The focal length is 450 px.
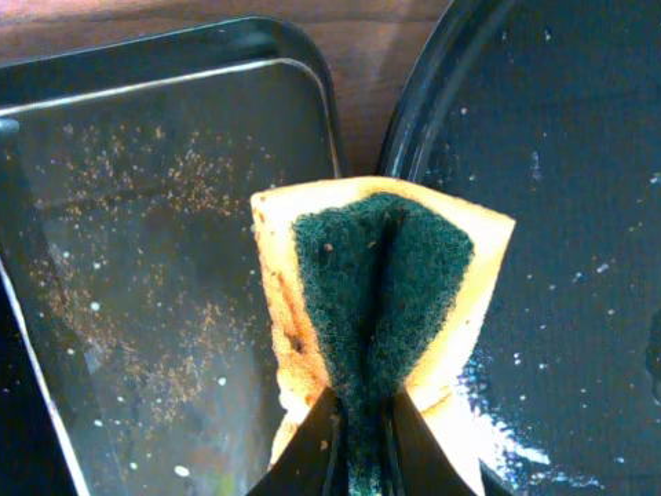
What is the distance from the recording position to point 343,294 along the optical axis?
81mm

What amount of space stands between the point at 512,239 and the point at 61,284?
0.699 ft

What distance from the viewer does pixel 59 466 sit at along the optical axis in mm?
243

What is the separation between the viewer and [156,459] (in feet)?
0.805

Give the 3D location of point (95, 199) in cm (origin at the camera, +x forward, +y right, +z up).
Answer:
(21.3, -10.7, 2.2)

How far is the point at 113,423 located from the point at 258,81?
190mm

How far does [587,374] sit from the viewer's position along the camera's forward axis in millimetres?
194

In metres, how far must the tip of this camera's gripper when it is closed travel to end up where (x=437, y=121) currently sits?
0.124

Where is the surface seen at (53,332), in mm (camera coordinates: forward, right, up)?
(233, -138, -42)

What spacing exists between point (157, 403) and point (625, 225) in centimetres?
23.8

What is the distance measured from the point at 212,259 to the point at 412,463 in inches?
6.63

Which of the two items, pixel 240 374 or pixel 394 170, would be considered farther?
pixel 240 374

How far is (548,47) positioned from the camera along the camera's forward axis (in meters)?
0.167

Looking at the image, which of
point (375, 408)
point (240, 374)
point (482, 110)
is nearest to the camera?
point (375, 408)

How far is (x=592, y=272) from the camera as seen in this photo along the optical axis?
0.184m

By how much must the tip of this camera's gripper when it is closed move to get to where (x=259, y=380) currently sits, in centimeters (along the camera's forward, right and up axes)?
(13.1, -4.1, -3.2)

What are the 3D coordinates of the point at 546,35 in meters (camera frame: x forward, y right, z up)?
(0.166, 0.083, 0.082)

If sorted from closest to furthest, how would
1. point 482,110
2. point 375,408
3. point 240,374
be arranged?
point 375,408
point 482,110
point 240,374

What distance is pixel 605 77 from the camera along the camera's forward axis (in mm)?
167

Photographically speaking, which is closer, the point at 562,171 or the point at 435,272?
the point at 435,272

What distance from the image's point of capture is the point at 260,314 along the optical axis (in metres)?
0.218

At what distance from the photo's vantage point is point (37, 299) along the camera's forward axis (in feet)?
0.753

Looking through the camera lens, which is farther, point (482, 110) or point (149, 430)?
point (149, 430)

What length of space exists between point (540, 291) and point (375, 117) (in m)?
0.104

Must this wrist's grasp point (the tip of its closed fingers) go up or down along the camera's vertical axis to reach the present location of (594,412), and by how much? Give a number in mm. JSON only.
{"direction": "down", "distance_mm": 43}

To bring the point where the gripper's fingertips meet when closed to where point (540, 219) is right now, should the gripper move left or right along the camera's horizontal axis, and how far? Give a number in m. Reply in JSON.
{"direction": "right", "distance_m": 0.082}

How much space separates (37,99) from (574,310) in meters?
0.253
